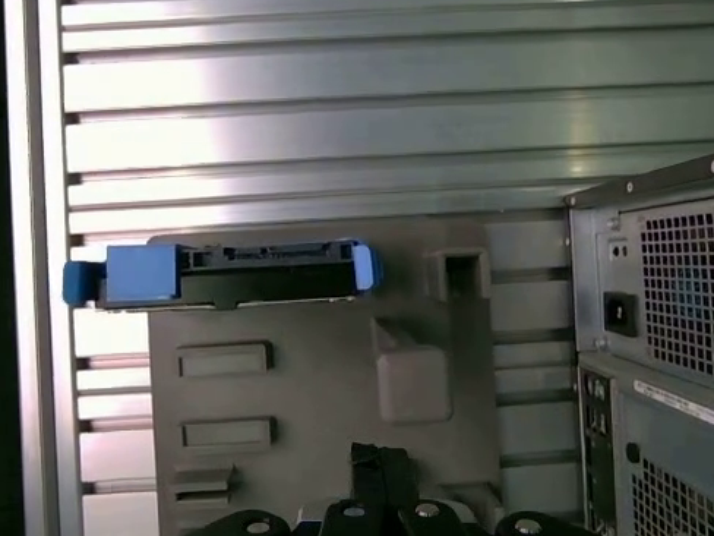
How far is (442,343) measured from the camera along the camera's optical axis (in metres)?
0.375

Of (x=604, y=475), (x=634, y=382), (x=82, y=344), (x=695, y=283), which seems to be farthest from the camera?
(x=82, y=344)

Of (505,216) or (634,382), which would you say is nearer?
(634,382)

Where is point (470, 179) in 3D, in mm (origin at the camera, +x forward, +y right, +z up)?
(380, 74, 59)

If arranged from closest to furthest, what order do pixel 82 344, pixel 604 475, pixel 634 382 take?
pixel 634 382 → pixel 604 475 → pixel 82 344

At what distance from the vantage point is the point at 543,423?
382mm

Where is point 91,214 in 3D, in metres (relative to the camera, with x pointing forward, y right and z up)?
(0.370, -0.173, 0.035)

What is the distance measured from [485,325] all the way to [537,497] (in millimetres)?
116

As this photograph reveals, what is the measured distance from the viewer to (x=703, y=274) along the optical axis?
26.7cm

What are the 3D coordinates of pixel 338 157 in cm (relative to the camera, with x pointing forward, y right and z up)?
(37.6, -1.2, 7.2)

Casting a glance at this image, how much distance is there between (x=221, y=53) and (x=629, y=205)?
0.269 m

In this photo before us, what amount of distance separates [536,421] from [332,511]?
30.2cm

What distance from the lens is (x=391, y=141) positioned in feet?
1.239

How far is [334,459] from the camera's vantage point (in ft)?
1.216

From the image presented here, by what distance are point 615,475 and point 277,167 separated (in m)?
0.271

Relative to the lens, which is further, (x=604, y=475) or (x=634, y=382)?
(x=604, y=475)

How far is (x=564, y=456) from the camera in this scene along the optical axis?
385mm

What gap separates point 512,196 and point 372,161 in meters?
0.095

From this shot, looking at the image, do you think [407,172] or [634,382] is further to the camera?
[407,172]

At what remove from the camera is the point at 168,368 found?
1.196ft

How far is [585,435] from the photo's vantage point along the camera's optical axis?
36.8 centimetres

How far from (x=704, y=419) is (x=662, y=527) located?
2.96 inches

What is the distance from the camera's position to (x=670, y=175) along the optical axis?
26.0cm
